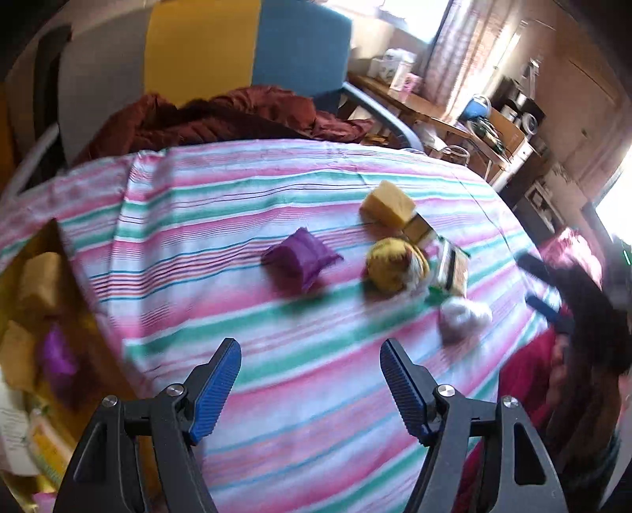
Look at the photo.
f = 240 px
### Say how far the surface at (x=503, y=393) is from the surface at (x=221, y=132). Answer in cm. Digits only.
62.0

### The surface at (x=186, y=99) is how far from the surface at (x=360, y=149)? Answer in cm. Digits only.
62.9

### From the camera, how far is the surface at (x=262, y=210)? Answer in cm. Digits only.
27.1

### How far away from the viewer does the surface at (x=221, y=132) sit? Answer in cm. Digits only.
38.7

